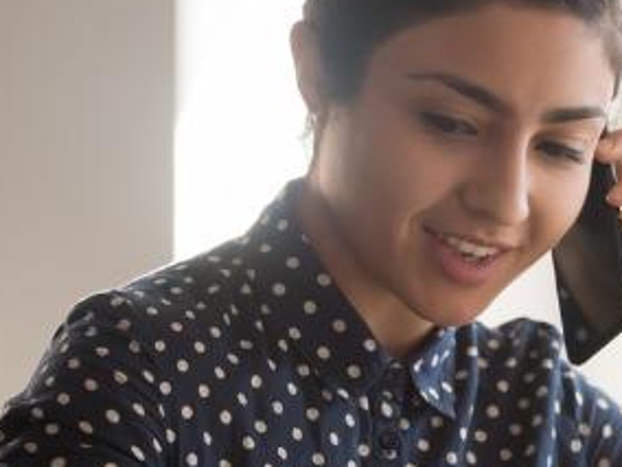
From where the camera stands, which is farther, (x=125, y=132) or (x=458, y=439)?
(x=125, y=132)

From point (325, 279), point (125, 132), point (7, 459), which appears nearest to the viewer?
point (7, 459)

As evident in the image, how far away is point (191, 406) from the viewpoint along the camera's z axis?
1.37 metres

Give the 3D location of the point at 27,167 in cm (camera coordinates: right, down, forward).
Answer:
(-38, -9, 287)

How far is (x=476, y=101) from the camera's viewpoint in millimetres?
1407

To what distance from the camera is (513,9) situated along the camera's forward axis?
1417 millimetres

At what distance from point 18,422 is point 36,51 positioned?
5.43ft

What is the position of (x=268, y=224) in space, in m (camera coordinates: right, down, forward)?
(-0.03, -0.01, 1.53)

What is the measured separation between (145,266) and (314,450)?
1.35 m

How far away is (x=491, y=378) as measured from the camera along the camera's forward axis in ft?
5.30

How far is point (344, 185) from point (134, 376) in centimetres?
24

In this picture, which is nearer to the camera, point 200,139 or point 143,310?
point 143,310

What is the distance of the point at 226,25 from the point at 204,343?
152cm

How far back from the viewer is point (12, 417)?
1.27 meters

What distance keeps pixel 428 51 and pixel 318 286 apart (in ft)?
0.62

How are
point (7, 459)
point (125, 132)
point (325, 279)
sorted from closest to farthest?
point (7, 459)
point (325, 279)
point (125, 132)

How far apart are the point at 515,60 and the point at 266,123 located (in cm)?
158

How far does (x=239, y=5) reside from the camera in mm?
2918

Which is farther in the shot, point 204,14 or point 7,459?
point 204,14

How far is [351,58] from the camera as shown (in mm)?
1476

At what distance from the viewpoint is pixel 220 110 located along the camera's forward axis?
2.87 m

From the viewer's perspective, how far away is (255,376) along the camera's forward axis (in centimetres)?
143

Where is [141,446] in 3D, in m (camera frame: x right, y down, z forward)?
(-0.10, 0.13, 1.30)
